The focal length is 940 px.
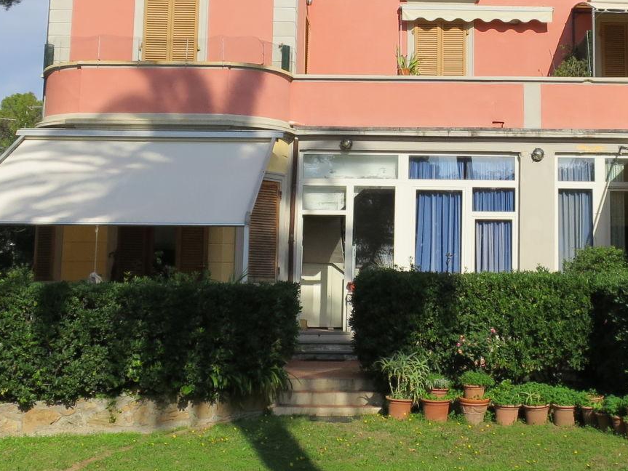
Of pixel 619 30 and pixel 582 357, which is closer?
pixel 582 357

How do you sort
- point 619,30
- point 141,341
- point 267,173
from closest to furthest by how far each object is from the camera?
point 141,341
point 267,173
point 619,30

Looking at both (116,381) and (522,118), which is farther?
(522,118)

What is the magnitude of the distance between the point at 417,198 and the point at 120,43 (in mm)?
5469

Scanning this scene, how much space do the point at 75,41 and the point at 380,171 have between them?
5.39 m

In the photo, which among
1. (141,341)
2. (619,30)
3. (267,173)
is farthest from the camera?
(619,30)

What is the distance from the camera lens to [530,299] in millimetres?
11125

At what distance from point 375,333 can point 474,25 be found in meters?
8.25

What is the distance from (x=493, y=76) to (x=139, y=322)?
800cm

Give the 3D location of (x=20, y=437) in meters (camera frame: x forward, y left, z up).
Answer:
(10.76, 3.05, -2.11)

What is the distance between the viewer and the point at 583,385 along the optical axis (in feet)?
37.5

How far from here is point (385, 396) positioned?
1123cm

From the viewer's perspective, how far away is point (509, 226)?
15.3 m

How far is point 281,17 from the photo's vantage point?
15.7 meters

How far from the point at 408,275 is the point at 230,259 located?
4.27m

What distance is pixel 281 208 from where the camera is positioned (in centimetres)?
1544

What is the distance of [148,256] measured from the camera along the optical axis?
1618cm

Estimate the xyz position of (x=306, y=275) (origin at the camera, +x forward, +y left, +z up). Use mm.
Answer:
(15844, 81, -636)

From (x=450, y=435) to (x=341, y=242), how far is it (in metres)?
6.11

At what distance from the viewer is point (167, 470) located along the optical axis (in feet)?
29.9

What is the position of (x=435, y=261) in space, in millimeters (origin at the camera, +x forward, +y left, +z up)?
(15321, -2007, -416)

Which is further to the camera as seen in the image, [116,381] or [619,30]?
[619,30]

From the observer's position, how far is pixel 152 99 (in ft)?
50.6
